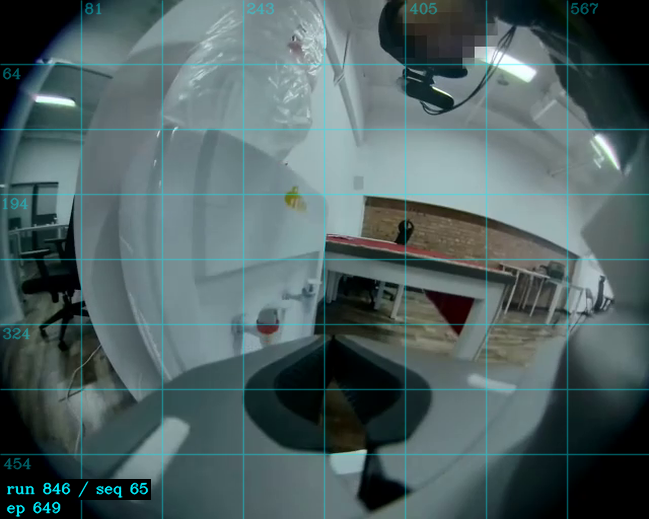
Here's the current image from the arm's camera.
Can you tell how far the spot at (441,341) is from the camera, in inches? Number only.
40.0
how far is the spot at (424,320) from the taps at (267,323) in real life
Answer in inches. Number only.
65.5
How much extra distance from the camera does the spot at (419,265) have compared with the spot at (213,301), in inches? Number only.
7.2
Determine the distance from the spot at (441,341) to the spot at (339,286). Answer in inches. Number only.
52.1
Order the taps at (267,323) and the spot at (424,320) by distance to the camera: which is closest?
taps at (267,323)
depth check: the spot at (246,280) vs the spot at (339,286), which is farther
spot at (339,286)
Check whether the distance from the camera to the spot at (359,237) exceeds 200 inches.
No
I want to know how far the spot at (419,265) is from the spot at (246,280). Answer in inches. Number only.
13.1
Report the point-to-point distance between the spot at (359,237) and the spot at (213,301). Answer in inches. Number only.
84.9
